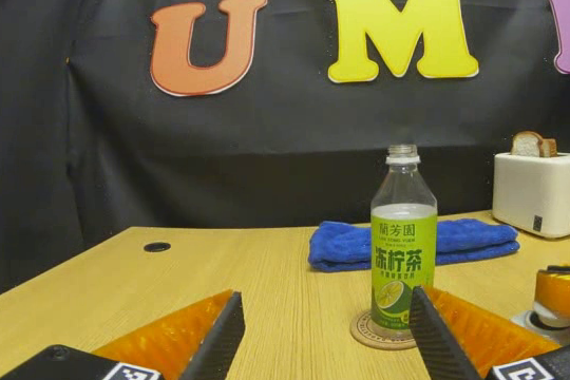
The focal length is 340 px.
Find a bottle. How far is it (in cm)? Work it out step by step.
Pixel: (404, 201)
Endpoints: (371, 241), (435, 242)
Apparent size = sqrt((435 - 371)**2 + (242 - 241)**2) = 64 px
Physical size ~ 5.5 cm
Depth = focal length * physical size / apparent size = 340 * 5.5 / 64 = 29.2 cm
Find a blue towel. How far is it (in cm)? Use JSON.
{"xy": [471, 241], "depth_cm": 45.7}
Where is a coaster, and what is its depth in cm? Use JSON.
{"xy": [362, 330], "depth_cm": 28.4}
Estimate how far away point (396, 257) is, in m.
0.27
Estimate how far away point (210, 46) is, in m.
0.71
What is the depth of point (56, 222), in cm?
61.6
